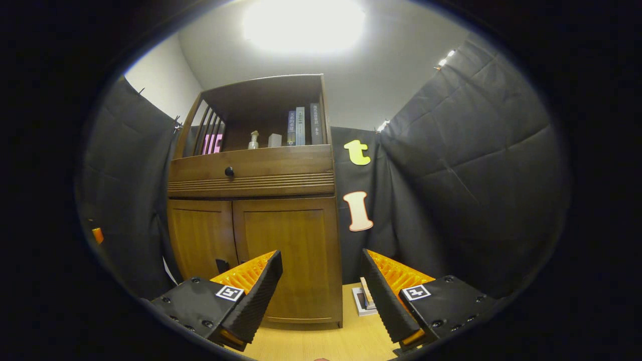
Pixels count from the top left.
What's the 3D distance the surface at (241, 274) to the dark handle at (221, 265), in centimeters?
They're about 37.1 cm apart.
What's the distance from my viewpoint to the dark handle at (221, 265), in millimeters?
Looks like 327 mm.
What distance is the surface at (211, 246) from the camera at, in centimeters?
Around 35.1 cm.
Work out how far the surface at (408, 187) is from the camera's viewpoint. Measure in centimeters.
Approximately 95.8 cm.
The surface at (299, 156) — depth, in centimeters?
It's 42.8 cm away.
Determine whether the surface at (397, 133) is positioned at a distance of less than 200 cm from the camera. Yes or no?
Yes
